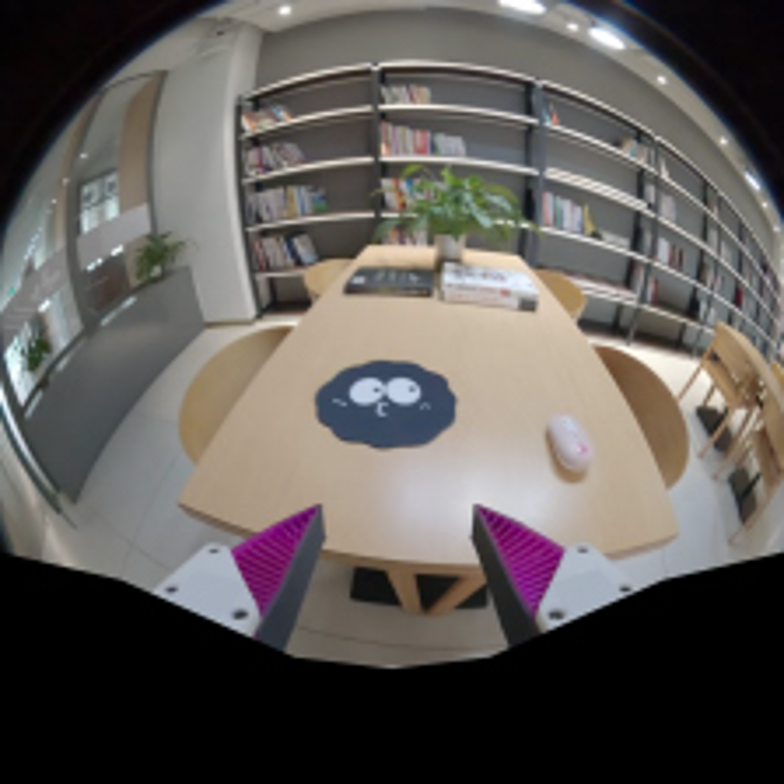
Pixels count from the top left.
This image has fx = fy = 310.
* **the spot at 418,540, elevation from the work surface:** 0.000 m
